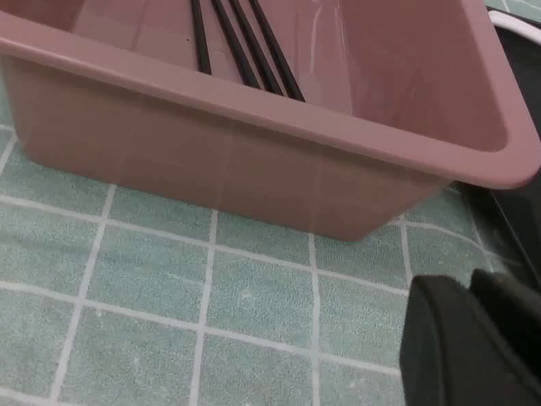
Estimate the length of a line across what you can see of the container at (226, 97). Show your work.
Real span ~ 20.8 cm
Opposite edges: (1, 76), (513, 76)
Span in the image = 513 - 1 = 512 px
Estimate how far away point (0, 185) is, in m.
0.261
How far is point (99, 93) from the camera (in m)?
0.215
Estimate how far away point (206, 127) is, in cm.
22.4
